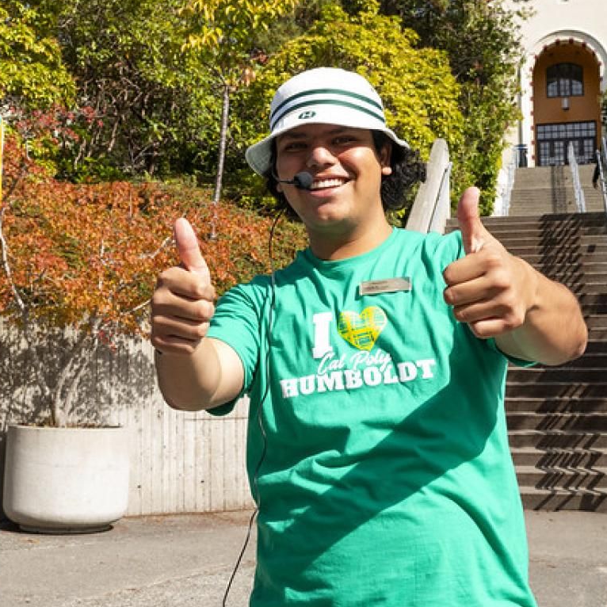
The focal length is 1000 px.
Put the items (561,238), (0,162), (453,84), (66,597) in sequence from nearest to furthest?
(0,162), (66,597), (561,238), (453,84)

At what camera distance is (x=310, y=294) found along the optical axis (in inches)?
78.4

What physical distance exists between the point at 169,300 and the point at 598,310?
1095cm

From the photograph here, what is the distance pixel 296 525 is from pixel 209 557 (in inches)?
214

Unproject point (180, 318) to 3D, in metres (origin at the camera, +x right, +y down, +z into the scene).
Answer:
(-0.21, 0.03, 1.67)

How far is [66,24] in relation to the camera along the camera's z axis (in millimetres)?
16229

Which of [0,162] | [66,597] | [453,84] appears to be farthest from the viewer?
[453,84]

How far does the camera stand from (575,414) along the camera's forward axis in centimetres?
994

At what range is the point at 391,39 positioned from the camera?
17030mm

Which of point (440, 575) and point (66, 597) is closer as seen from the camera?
point (440, 575)

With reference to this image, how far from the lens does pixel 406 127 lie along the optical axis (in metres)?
15.1

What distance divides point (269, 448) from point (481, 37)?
2310cm

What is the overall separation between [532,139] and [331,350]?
44254 millimetres

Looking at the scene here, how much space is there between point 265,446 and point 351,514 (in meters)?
0.23

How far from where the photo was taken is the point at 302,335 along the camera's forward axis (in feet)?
6.30

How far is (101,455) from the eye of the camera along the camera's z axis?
811 centimetres

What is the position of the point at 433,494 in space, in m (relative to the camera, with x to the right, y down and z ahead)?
(0.23, 0.33, 1.77)

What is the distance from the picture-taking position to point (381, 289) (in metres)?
1.89

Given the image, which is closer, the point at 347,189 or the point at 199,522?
the point at 347,189

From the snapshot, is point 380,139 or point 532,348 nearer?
point 532,348

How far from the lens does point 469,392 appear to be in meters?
1.82

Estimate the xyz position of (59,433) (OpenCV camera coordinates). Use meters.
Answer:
(-1.96, 1.04, 8.05)

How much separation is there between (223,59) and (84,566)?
8592mm
